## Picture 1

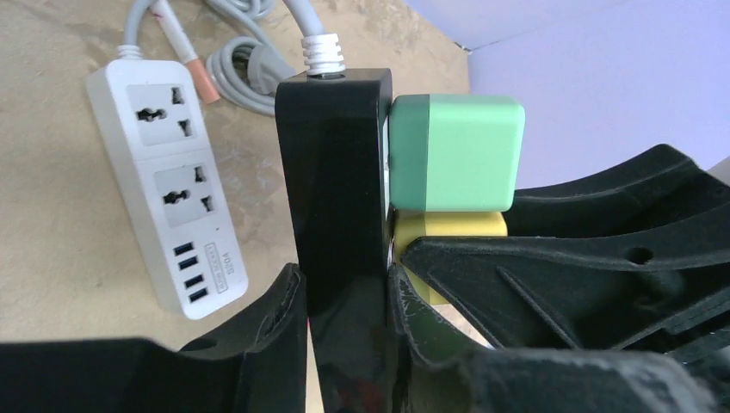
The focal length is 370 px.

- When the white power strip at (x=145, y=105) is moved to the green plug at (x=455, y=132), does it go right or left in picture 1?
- Right.
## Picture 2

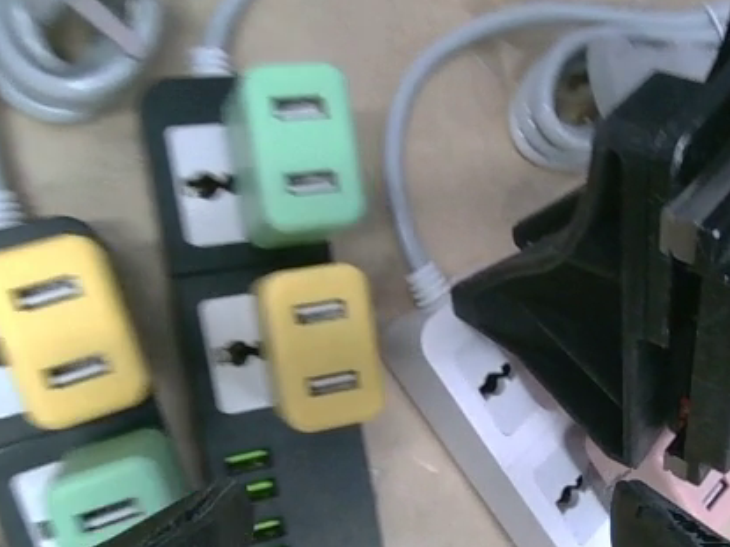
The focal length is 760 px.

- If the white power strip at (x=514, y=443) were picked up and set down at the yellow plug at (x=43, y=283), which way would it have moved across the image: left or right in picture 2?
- Left.
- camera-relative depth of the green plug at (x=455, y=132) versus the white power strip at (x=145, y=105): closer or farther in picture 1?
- Closer.
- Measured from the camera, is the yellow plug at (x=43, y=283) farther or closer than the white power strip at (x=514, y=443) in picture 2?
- Closer.
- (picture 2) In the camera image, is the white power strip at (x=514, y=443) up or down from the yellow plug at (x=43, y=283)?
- Down.
